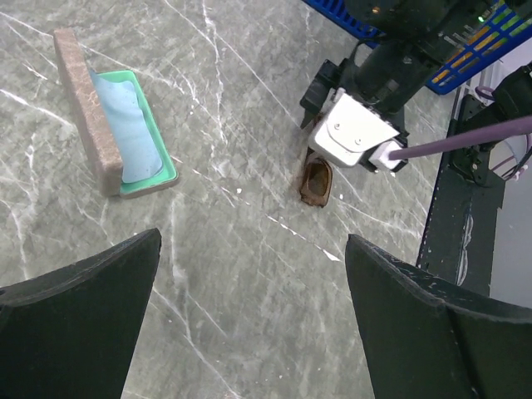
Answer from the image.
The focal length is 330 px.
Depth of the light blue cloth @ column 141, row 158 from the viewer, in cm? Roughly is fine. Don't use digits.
Thirty-seven centimetres.
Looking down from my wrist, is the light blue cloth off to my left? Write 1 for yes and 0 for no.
1
